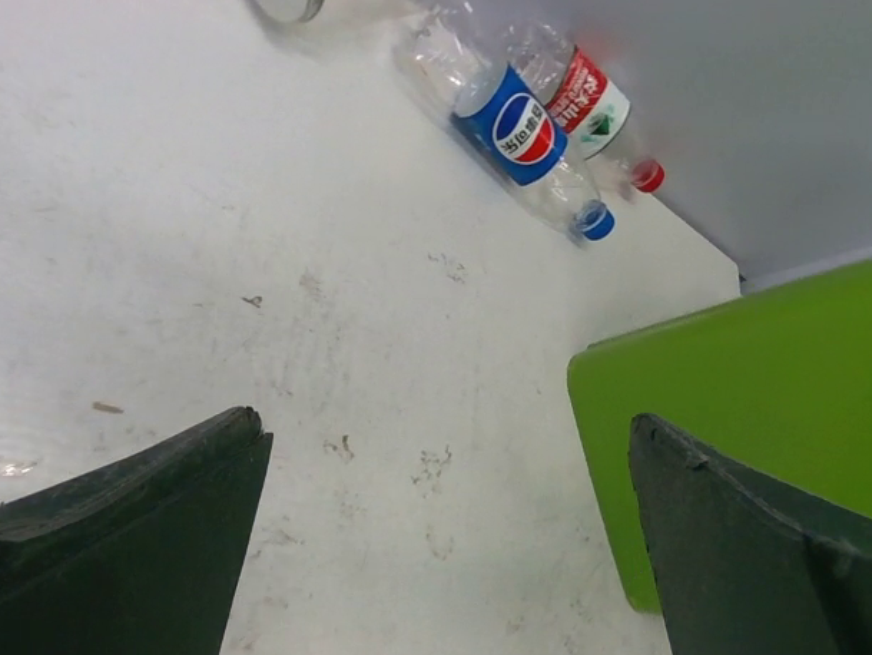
Q1. Horizontally in the image, which side of the blue Pepsi label is the gripper on?
A1. left

Q2. Along the camera's axes, how far is it from the Pepsi bottle located at (466,79) to the blue Pepsi label located at (511,125) in each of left/right, up/down and forward/back?
A2. 34 millimetres to the right / 31 millimetres down / 8 millimetres forward

